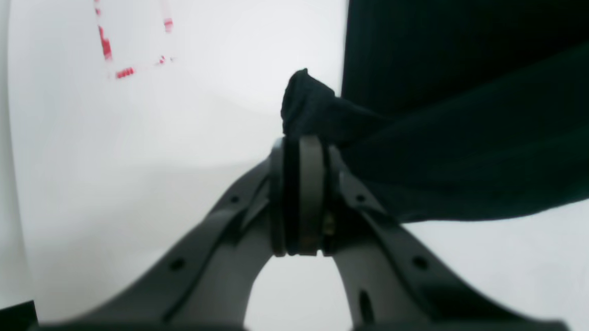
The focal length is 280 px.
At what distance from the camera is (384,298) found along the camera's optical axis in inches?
2.60

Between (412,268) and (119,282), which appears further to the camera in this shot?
(119,282)

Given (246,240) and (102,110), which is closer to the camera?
(246,240)

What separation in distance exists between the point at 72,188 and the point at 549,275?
1.492 ft

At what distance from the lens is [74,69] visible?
32.3cm

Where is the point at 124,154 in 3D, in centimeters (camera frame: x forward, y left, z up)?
(29.6, 17.9, 1.1)

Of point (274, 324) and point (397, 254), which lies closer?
point (397, 254)

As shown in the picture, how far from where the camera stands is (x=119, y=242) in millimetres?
293

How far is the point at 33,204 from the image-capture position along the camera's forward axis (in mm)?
328

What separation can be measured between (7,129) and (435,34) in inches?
19.36

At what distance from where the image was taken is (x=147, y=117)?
0.291 meters

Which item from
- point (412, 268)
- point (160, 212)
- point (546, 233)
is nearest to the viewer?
point (412, 268)

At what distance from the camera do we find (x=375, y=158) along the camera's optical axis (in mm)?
205

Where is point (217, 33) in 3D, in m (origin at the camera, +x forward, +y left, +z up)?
(0.277, 0.076, 0.129)

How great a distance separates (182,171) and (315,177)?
0.701 feet

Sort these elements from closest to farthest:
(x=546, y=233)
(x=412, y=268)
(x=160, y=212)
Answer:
(x=412, y=268), (x=546, y=233), (x=160, y=212)

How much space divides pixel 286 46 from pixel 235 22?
0.059 m

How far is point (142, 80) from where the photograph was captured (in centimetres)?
29.6

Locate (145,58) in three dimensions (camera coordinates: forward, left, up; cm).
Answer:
(29.6, 15.6, 11.2)

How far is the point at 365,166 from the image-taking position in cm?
20.6

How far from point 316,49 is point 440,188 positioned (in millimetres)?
157

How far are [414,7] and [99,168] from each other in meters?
0.341

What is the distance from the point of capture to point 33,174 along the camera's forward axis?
0.331 m
